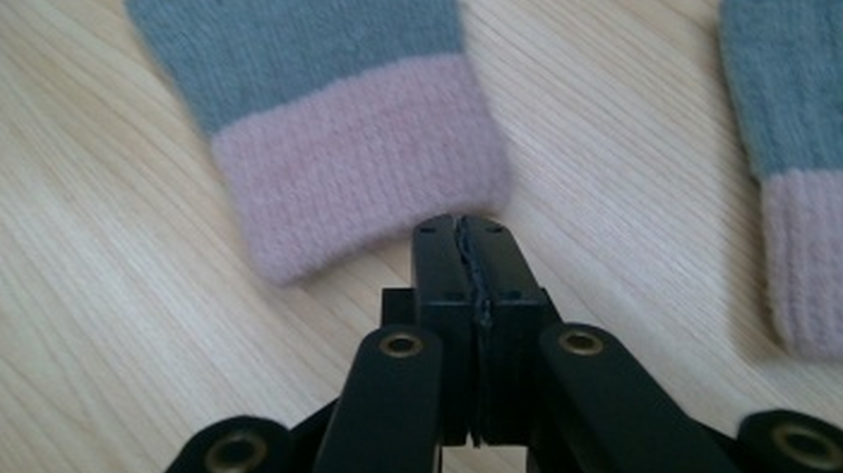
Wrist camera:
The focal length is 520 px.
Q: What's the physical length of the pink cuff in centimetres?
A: It comes to about 8.6 cm.
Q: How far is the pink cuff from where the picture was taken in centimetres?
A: That's 16.8 cm.
